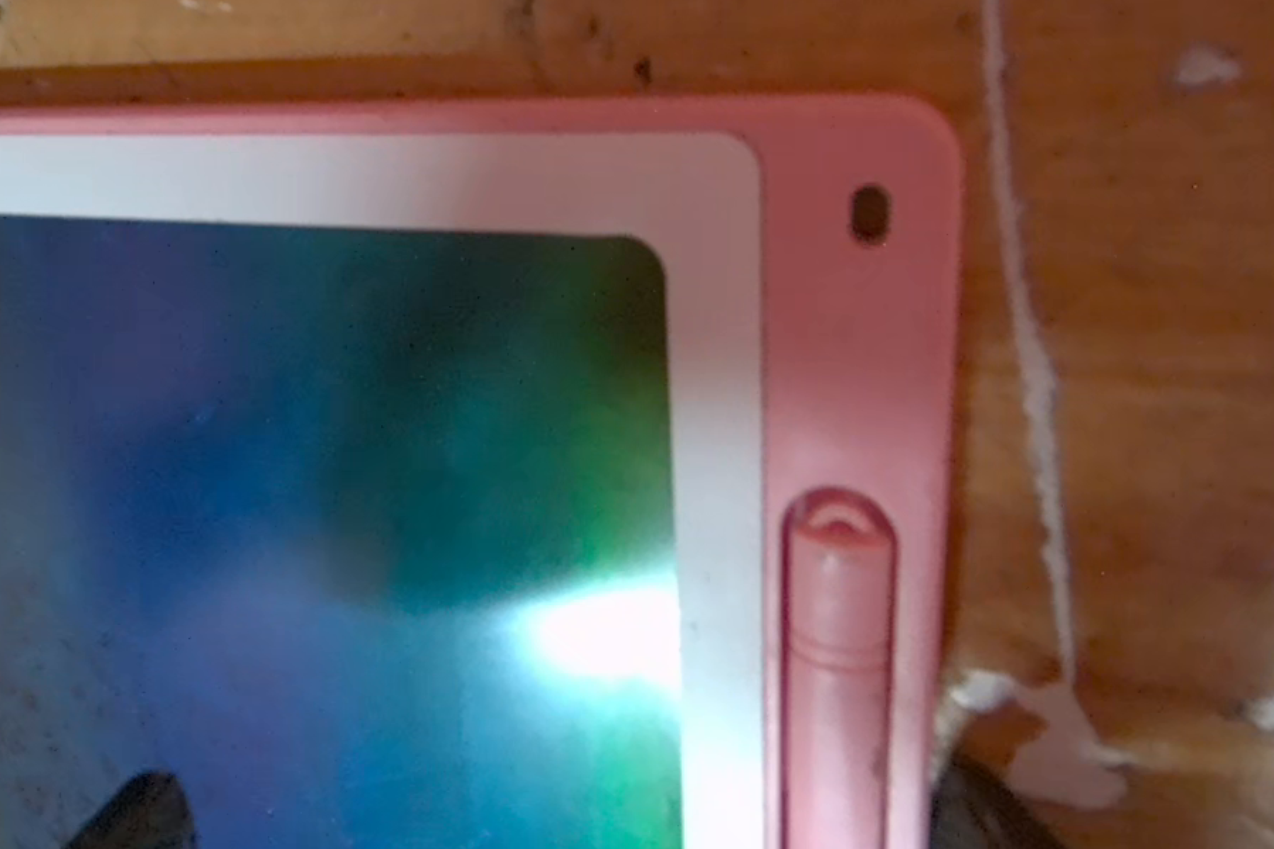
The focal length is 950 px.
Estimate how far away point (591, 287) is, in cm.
8.9
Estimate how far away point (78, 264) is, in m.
0.112
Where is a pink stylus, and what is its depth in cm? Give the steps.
Position in the image: (839, 700)
Endpoints: (779, 817), (888, 818)
Apparent size = √((888 - 779)² + (818 - 817)²) = 109 px
True size ≈ 1.1 cm
Depth = focal length · true size / apparent size = 950 · 1.1 / 109 = 9.6 cm
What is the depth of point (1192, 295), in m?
0.076
